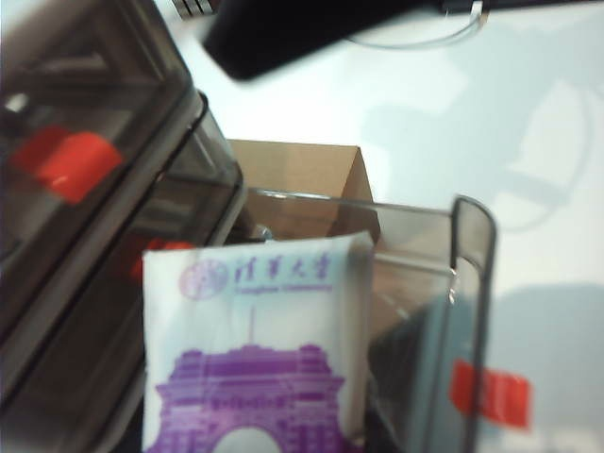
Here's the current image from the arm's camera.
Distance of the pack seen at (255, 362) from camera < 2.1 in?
No
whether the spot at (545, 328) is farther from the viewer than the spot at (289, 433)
Yes
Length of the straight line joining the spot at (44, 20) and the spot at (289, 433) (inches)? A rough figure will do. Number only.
4
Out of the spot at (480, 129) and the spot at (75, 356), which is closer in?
spot at (75, 356)
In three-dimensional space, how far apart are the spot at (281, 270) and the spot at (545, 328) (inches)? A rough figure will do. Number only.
9
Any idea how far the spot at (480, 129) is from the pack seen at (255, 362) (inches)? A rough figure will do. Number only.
14
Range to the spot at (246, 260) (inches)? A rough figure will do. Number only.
4
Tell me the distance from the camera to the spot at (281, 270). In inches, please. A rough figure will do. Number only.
4
